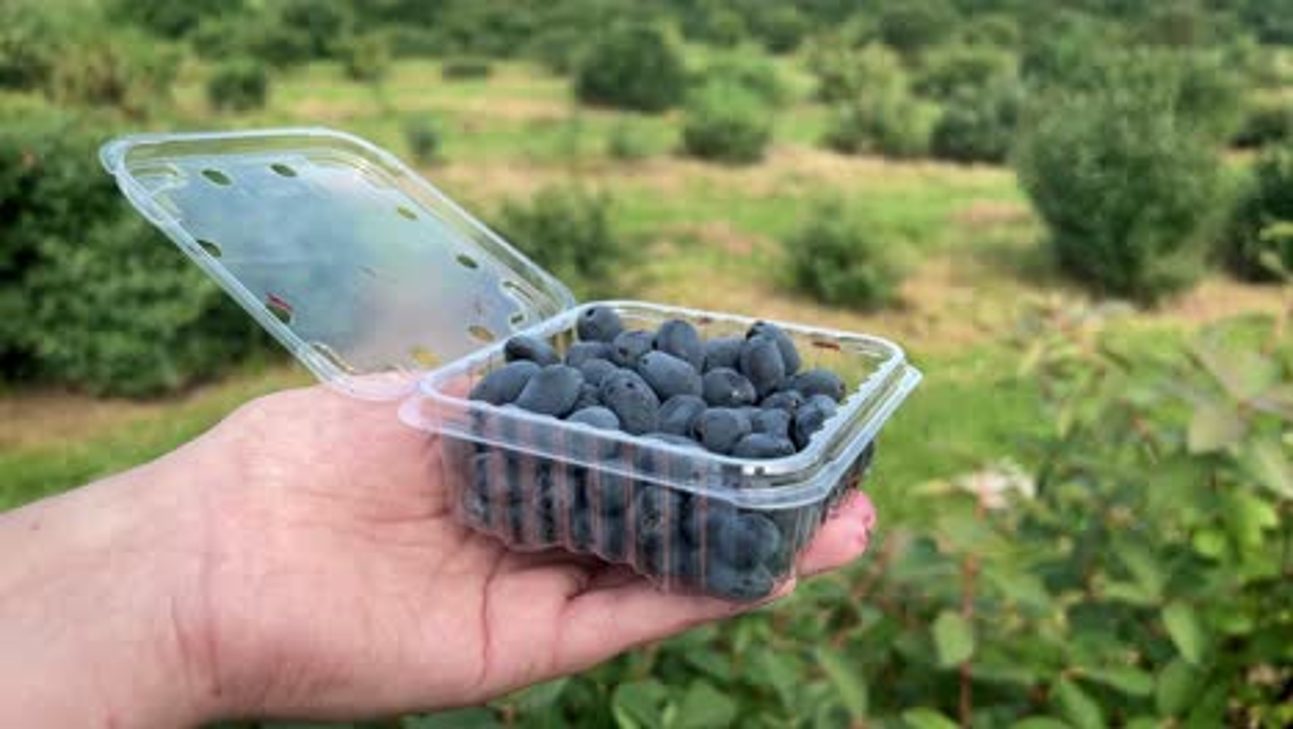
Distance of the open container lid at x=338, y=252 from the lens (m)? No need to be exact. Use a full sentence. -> The open container lid at x=338, y=252 appears at a camera distance of 0.51 m.
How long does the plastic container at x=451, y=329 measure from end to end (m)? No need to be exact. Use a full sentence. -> The longest visible dimension of the plastic container at x=451, y=329 is 0.20 m.
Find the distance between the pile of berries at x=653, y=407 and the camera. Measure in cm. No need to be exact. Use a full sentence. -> The z-distance from the camera to the pile of berries at x=653, y=407 is 45 cm.
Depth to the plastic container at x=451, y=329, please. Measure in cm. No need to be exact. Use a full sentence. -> The plastic container at x=451, y=329 appears at a camera distance of 52 cm.
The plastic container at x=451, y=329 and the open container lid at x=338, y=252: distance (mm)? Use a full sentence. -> Measured in 3D, the distance from the plastic container at x=451, y=329 to the open container lid at x=338, y=252 is 36 mm.
